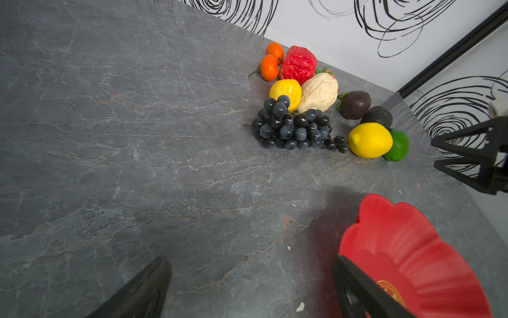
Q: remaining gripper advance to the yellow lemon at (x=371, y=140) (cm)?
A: 24.2 cm.
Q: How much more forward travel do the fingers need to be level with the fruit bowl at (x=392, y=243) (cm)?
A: 12.3 cm.
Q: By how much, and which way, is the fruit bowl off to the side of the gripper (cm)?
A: Right 21.1 cm.
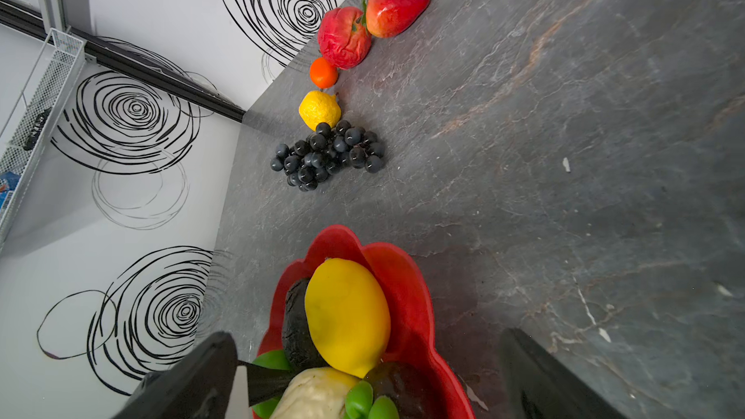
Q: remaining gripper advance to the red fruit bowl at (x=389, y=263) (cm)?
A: 10.0 cm.
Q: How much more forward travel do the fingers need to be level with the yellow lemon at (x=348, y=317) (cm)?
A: 8.1 cm.
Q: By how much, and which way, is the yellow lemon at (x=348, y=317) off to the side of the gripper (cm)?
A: Left 1.5 cm.
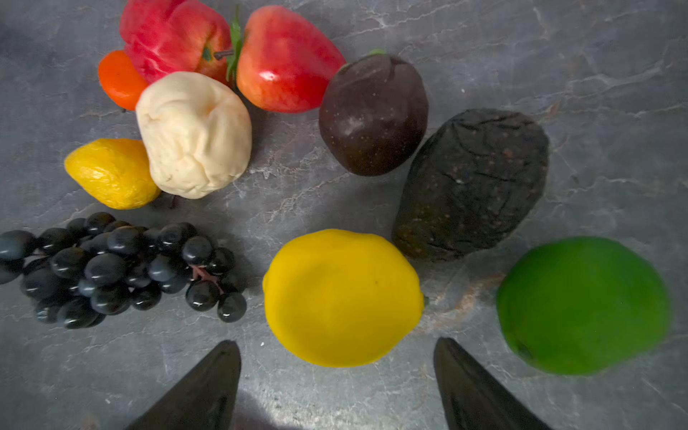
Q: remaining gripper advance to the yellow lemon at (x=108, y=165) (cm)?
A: 9.9 cm.
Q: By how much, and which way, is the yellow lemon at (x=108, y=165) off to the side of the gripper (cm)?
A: Left 15.9 cm.
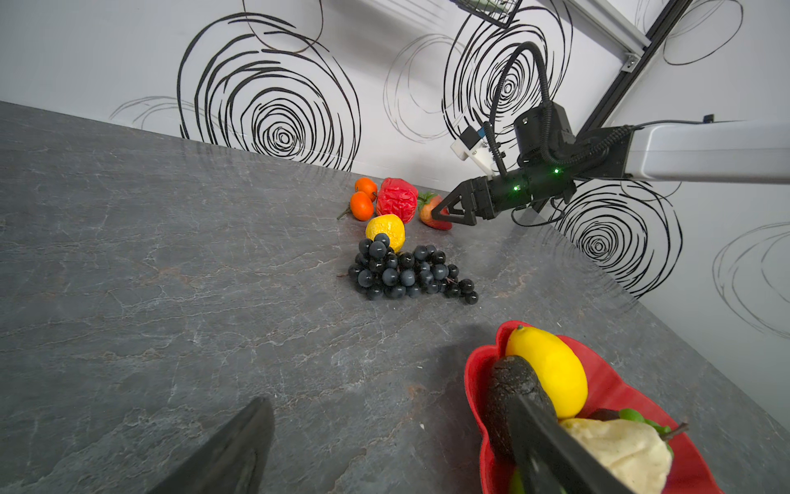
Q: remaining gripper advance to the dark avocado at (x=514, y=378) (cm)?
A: 9.6 cm.
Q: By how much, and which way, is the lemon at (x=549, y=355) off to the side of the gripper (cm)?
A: Right 14.6 cm.
